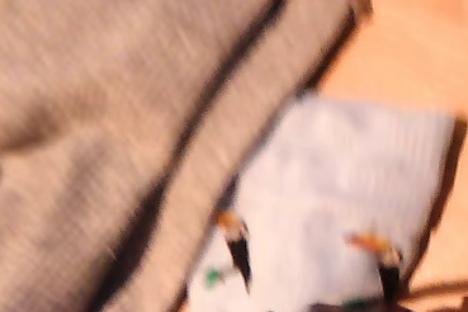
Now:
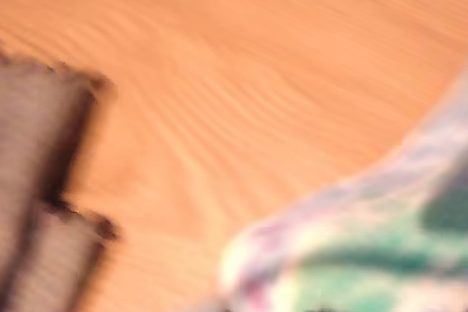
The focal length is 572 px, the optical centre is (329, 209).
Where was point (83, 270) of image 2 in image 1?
[329, 38]
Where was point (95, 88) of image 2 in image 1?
out of view
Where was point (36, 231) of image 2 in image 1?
out of view
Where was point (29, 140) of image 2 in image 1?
out of view
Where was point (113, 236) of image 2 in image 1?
[365, 9]
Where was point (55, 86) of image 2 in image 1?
out of view
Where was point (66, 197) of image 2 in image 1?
out of view
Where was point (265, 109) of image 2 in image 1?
out of view
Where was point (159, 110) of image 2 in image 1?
out of view
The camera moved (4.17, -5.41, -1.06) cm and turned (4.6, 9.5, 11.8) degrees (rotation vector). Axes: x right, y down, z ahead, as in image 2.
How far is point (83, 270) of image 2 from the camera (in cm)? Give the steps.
In image 1: (329, 38)
Lens distortion: small
Corrected for the turn = (329, 38) rotated by (-4.6, -9.5, -11.8) degrees = (204, 97)
Shift in y = 97 - 270 = -173 px
Pixels from centre = 97 - 209 = -112 px
Depth = (focal length * move down - pixels from centre * move ahead) / shift = (572 * (-5.41) - (-112) * (-1.06)) / (-173) = (-3094.52 - 118.72) / (-173) = -3213.24 / (-173) = 18.6 cm
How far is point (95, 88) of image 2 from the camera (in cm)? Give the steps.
In image 1: out of view, so can't triangulate
Depth ~ 20.0 cm
